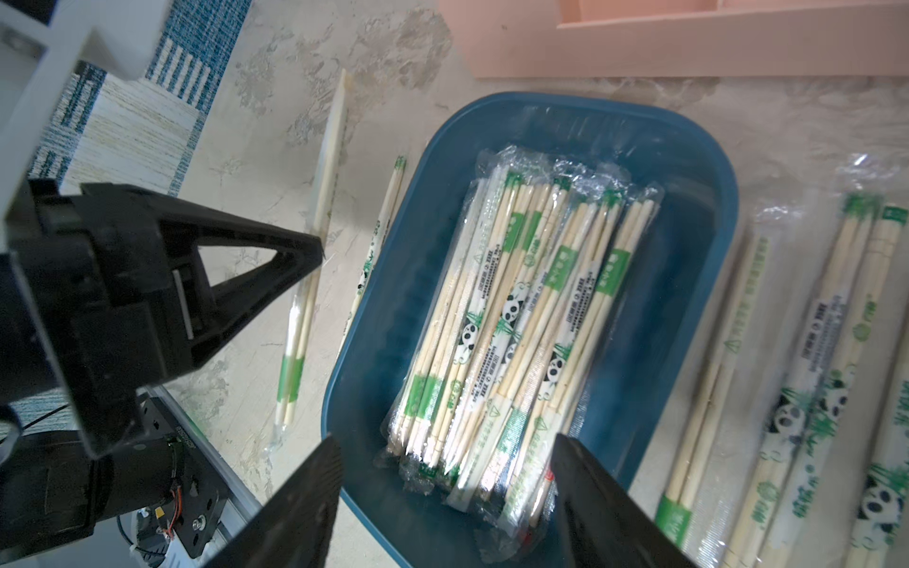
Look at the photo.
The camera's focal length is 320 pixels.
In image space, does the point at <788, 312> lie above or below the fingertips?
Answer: above
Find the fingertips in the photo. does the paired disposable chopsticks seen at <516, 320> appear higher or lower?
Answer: higher
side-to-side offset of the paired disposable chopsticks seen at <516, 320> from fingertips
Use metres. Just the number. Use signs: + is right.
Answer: 0.045
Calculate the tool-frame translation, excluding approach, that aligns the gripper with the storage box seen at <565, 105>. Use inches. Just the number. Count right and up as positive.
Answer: [2.4, 3.5]
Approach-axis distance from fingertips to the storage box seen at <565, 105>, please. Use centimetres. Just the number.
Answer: 13.0
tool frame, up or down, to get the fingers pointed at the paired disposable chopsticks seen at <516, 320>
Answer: down
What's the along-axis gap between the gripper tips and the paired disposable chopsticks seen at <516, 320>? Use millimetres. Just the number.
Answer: 121
